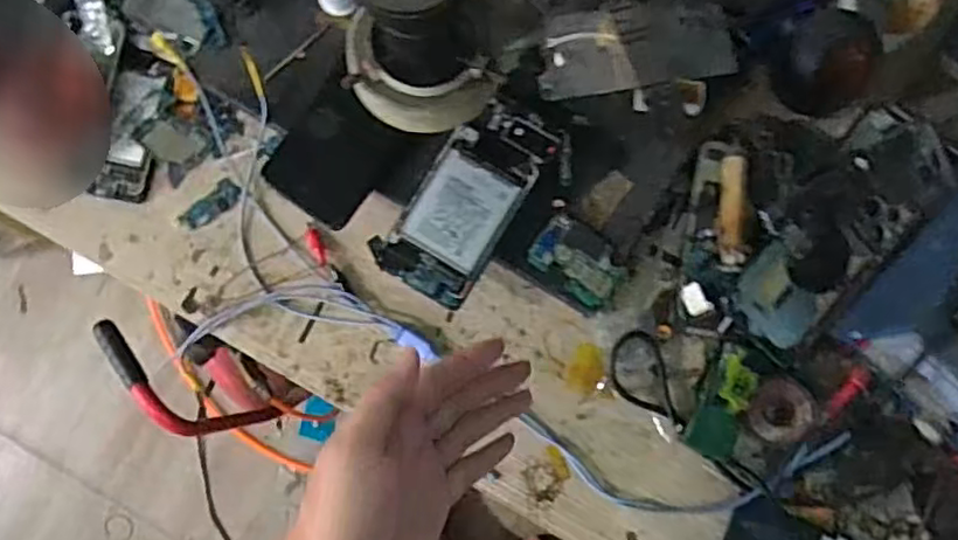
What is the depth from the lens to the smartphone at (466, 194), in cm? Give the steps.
Edge pixels: (523, 111), (409, 286)
True size parallel to the image plane: about 15.6 cm
Apparent size = sqrt((523 - 409)^2 + (286 - 111)^2) = 209 px
Focal length: about 750 px
Depth = focal length * true size / apparent size = 750 * 15.6 / 209 = 56.0 cm
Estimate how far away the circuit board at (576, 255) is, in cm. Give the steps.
Edge pixels: (539, 232), (616, 289)
True size parallel to the image plane: about 7.3 cm
Apparent size = sqrt((616 - 539)^2 + (289 - 232)^2) = 96 px
Depth = focal length * true size / apparent size = 750 * 7.3 / 96 = 57.0 cm
